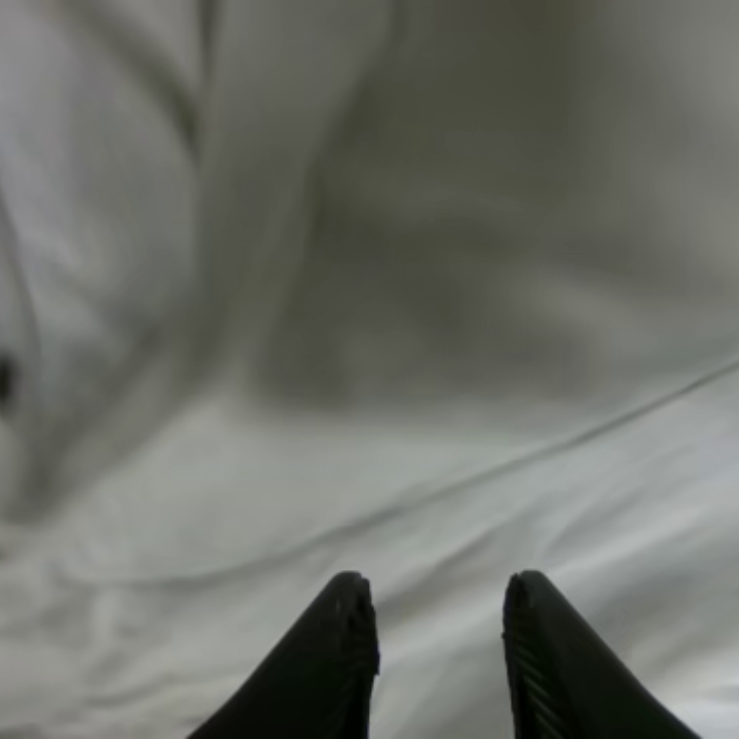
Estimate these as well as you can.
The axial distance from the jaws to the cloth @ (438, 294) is 6.0cm.
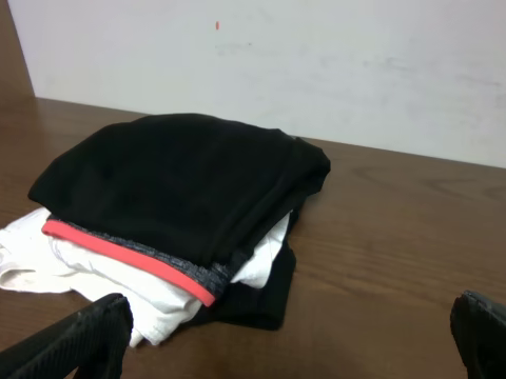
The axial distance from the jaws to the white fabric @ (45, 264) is 14.8cm.
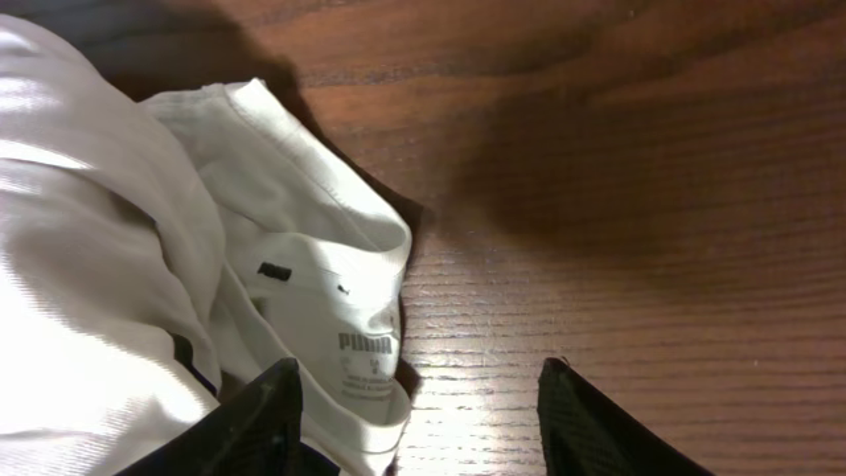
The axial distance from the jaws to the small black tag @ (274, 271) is 6.6cm.
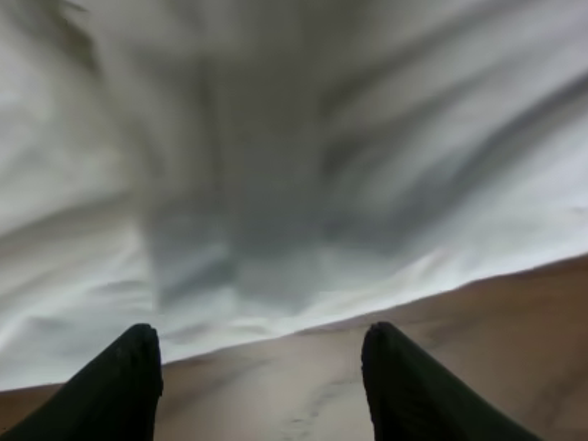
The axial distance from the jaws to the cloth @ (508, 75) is 9.5cm.
